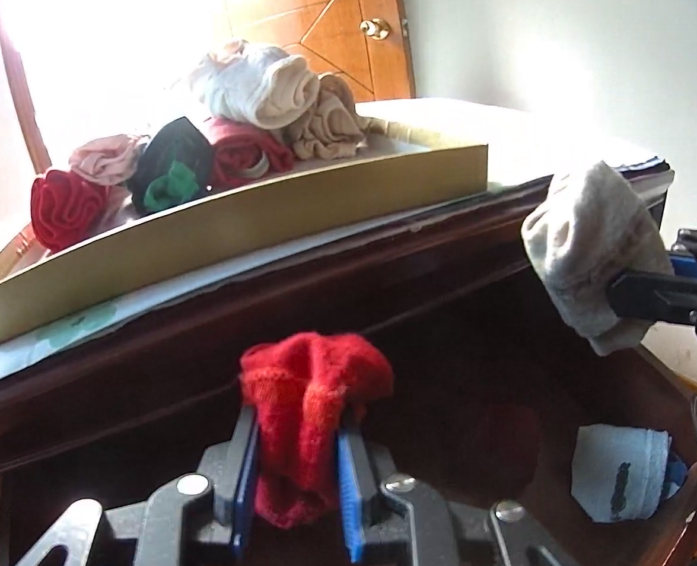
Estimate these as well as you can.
### Which is farther out, the spot at column 344, row 465 or the spot at column 277, row 85?
The spot at column 277, row 85, it's more distant.

### Distance of the spot at column 445, row 92 from the lens? Round it.
About 84 centimeters.

### Depth reading at the spot at column 509, row 63? Round it.
Approximately 69 centimeters.

### Estimate depth: the spot at column 139, row 69. Round it.
Maybe 101 centimeters.

### Depth reading at the spot at column 471, row 194? Round it.
It's about 19 centimeters away.

